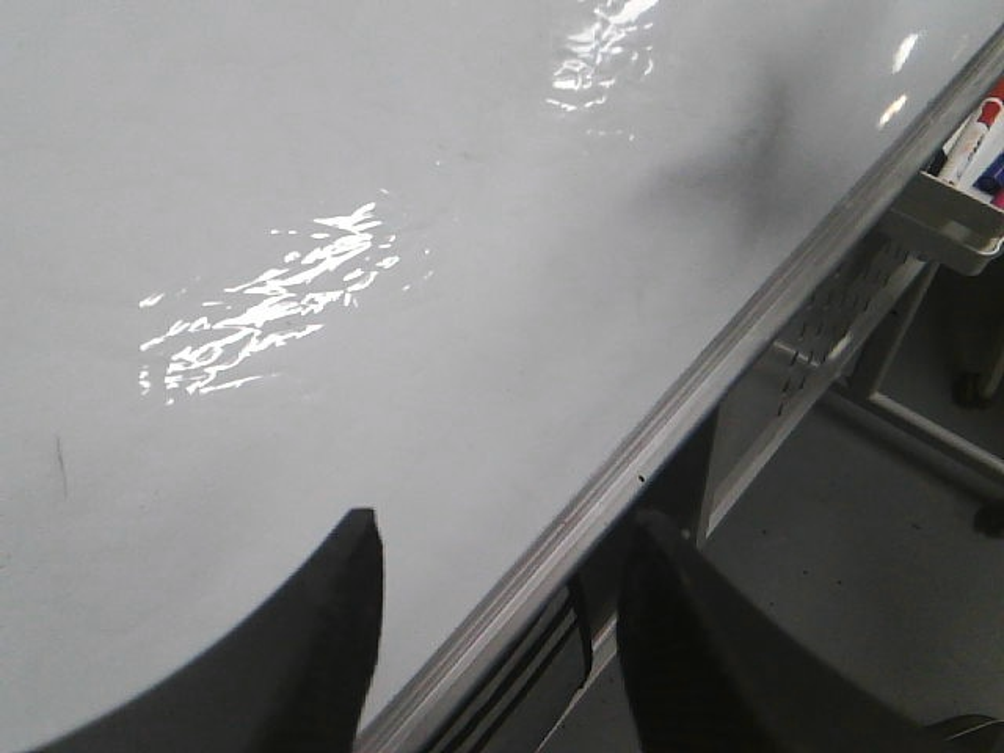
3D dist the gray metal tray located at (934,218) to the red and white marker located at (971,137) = 6.2 cm.
